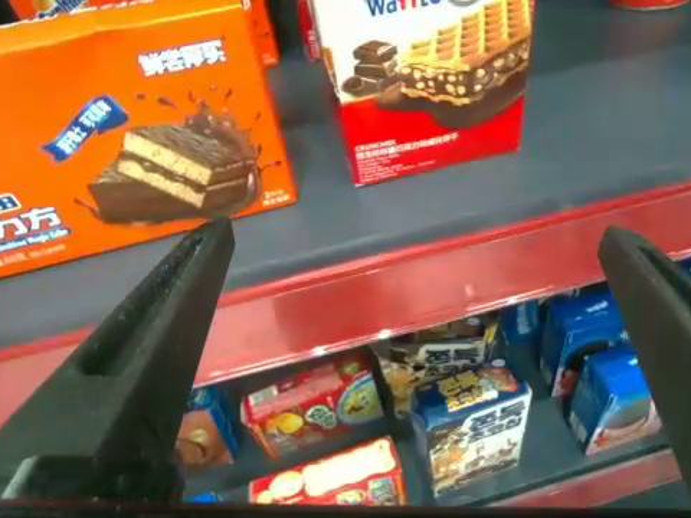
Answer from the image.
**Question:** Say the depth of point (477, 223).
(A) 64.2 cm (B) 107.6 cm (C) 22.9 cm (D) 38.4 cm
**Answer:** (C)

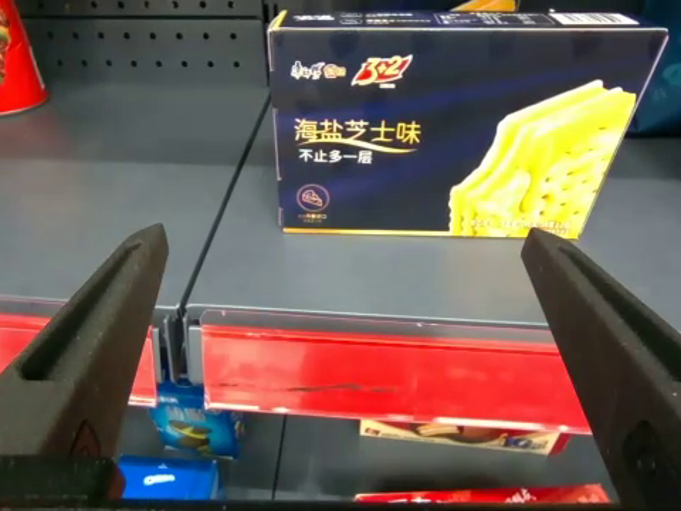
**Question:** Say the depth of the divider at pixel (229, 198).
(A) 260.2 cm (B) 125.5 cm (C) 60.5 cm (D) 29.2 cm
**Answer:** (D)

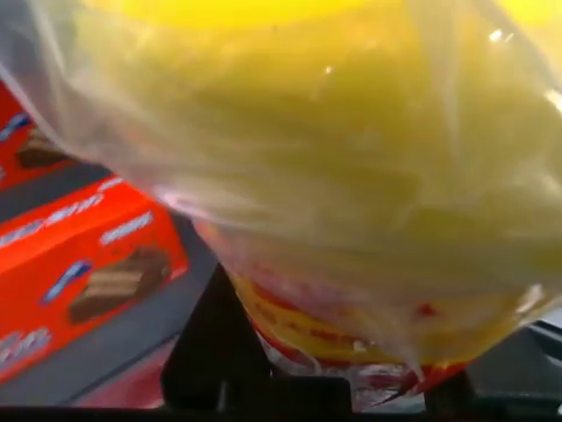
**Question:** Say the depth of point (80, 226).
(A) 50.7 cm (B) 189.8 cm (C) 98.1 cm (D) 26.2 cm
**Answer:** (D)

